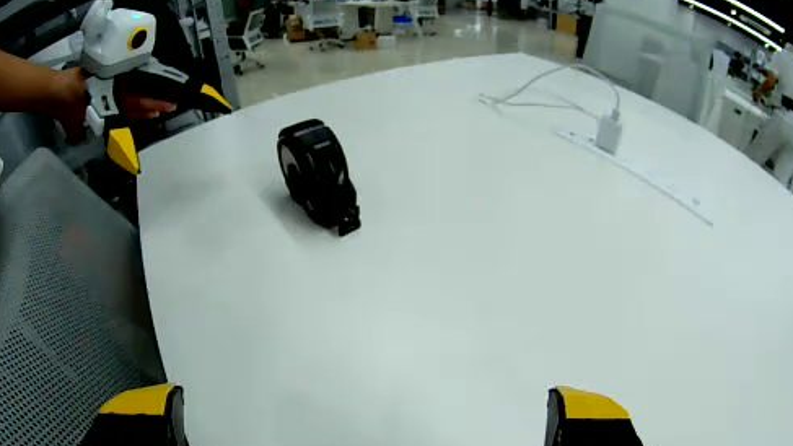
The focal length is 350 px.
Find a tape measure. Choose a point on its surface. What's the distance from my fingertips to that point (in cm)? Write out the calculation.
Where the fingertips would meet: pixel (374, 378), depth ≈ 12.5 cm
Tape measure: pixel (313, 160), depth ≈ 29.1 cm
Forward = object depth − fingertip depth = 29.1 − 12.5 = 16.6 cm
Right of the fingertips ≈ -4.8 cm
Down from the fingertips ≈ -11.4 cm
Distance = √(forward² + right² + down²) = √(16.6² + (-4.8)² + (-11.4)²) = 20.7 cm
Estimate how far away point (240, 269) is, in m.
0.271
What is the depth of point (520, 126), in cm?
44.5
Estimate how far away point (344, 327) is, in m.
0.224
